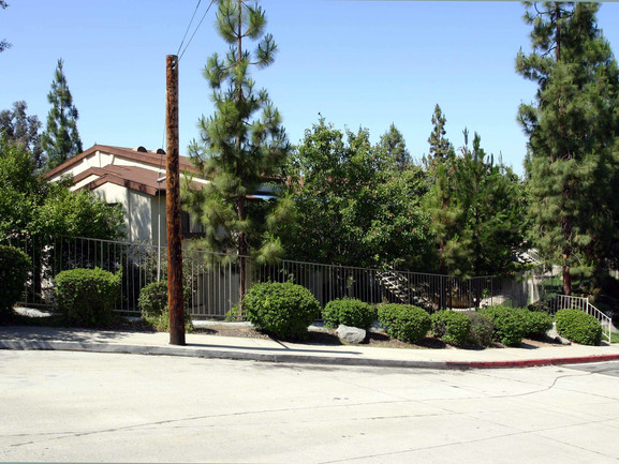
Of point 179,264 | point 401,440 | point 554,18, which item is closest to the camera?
point 401,440

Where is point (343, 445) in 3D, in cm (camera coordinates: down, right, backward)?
(240, 39, -670)

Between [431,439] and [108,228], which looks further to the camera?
[108,228]

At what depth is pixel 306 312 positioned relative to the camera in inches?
566

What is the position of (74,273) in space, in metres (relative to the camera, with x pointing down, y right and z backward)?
(0.92, -5.15, -12.93)

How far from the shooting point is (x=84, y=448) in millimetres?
5799

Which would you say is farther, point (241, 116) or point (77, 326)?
point (241, 116)

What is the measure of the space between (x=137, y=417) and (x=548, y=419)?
605 cm

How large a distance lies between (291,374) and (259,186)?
23.8 feet

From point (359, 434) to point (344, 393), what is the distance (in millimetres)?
2603

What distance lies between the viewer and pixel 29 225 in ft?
46.7

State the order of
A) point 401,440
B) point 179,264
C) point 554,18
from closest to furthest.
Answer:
1. point 401,440
2. point 179,264
3. point 554,18

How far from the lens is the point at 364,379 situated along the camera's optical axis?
11384mm

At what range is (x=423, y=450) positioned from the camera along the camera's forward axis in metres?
6.70

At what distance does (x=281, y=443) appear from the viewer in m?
6.56

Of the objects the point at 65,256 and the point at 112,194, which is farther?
the point at 112,194

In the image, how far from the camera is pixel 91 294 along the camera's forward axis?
12.9 metres

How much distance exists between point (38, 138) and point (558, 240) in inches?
2044

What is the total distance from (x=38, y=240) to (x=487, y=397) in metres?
10.8

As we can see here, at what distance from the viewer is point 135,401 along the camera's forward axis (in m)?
7.92

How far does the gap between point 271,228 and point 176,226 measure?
12.8ft

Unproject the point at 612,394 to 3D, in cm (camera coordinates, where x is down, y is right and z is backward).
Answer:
(323, 600, -1192)

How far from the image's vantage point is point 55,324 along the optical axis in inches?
509
